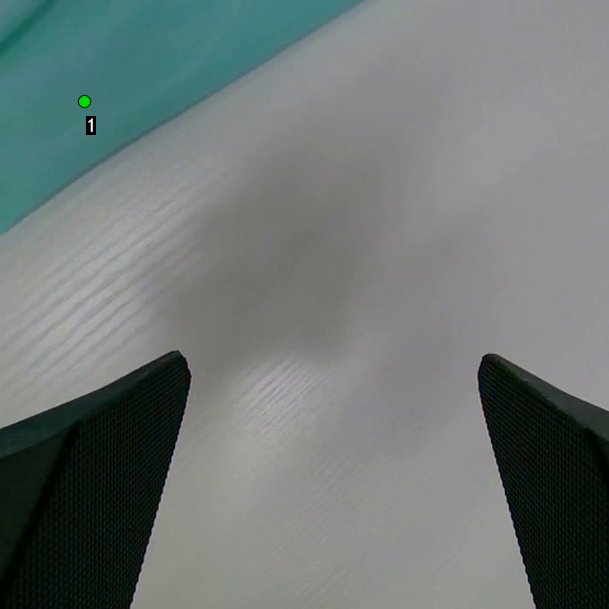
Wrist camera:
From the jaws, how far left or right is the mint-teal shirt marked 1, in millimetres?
From here, 99 millimetres left.
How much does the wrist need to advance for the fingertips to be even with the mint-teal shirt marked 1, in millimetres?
104 millimetres along the approach axis.
